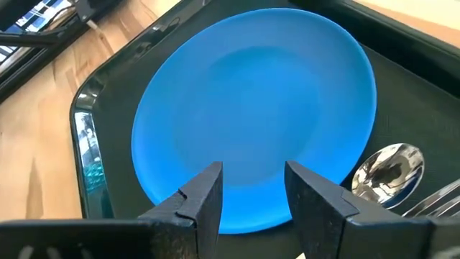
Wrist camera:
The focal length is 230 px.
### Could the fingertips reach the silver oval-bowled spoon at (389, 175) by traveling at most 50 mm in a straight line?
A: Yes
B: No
B: No

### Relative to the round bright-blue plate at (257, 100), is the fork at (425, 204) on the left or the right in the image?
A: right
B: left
A: right

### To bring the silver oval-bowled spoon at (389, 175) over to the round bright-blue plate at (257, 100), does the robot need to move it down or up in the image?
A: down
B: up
B: up

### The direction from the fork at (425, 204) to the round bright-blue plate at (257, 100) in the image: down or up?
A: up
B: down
A: up

